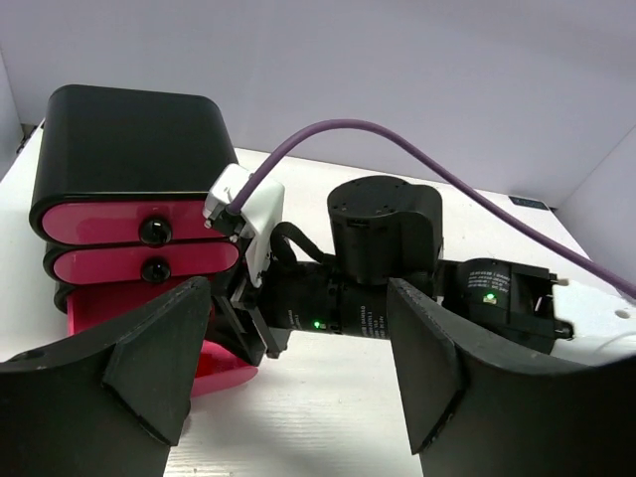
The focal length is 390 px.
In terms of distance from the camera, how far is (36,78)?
0.612 meters

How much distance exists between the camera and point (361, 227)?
23.2 cm

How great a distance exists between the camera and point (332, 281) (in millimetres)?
278

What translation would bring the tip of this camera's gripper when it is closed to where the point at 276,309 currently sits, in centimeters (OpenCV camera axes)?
(-2.0, 3.3, 14.2)

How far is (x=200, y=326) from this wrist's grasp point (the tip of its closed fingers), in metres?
0.038

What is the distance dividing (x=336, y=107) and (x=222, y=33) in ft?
0.765

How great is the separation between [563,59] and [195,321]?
0.855 metres

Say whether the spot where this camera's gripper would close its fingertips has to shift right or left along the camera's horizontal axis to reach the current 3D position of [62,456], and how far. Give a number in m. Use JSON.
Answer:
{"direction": "left", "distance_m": 0.038}

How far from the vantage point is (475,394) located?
2.68 inches

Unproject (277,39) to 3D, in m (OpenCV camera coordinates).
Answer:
(-0.052, -0.326, 0.622)

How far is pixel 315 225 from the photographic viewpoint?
66.3cm

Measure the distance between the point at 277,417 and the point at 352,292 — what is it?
0.740 ft

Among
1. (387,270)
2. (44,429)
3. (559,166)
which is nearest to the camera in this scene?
(44,429)

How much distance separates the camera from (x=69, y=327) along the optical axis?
1.268 ft

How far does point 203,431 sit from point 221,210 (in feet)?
0.843

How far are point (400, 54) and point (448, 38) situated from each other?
0.274 ft

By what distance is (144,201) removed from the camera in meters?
0.345

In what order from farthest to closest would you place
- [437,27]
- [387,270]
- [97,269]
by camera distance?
[437,27], [97,269], [387,270]

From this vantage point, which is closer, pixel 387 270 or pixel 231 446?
pixel 387 270

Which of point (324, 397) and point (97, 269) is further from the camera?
point (324, 397)

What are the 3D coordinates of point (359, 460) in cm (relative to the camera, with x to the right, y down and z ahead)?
(5.2, 23.4, 41.5)

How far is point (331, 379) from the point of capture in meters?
0.473

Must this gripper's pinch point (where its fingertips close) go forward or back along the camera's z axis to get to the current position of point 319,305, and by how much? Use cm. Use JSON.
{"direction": "forward", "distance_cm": 13.2}

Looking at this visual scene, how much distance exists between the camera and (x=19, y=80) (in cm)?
61.0

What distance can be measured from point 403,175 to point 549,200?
1.383 ft

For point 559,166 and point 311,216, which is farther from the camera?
point 559,166

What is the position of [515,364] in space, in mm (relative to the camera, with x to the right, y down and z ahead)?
(36, 21, 68)
